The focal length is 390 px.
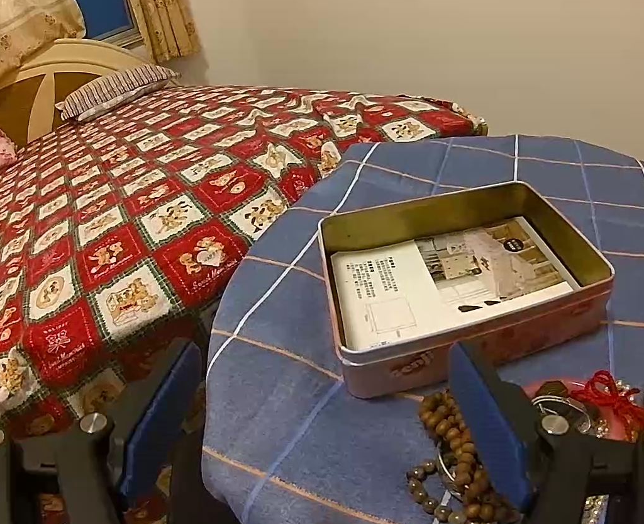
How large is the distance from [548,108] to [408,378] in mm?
1423

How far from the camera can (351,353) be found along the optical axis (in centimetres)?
21.4

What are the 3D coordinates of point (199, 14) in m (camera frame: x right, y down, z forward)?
(-0.771, -1.524, 1.962)

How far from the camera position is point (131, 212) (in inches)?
19.72

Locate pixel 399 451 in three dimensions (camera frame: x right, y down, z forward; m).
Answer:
(0.044, 0.108, 0.200)

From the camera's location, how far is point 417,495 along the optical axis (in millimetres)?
169

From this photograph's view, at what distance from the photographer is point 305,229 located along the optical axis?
392mm

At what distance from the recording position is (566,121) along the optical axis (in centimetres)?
117.5

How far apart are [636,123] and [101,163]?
166.5 centimetres

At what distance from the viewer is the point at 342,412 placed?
0.743 ft

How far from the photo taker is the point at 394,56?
158.0 centimetres

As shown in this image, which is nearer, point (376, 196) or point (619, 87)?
point (376, 196)

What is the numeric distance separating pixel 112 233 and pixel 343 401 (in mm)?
397

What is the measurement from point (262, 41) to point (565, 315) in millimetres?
2479

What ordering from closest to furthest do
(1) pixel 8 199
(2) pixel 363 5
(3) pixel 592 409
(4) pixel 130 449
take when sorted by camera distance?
1. (4) pixel 130 449
2. (3) pixel 592 409
3. (1) pixel 8 199
4. (2) pixel 363 5

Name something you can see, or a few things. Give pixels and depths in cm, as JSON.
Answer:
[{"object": "red patterned cover", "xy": [34, 247], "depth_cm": 51.9}, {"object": "open pink tin box", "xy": [503, 344], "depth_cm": 22.4}, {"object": "round blue checked table", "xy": [318, 468], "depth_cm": 19.2}]

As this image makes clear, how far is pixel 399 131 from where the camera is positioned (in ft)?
1.937

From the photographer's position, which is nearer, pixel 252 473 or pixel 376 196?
pixel 252 473
